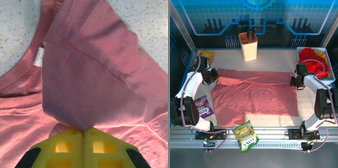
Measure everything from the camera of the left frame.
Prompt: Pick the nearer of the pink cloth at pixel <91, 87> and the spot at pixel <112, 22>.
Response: pink cloth at pixel <91, 87>

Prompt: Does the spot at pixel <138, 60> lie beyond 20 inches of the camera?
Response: Nope.

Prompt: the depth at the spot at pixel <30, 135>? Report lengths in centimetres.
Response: 20.9

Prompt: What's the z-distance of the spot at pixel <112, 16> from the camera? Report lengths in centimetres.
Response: 22.4

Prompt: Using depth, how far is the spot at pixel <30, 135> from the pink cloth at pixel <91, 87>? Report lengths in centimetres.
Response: 12.3

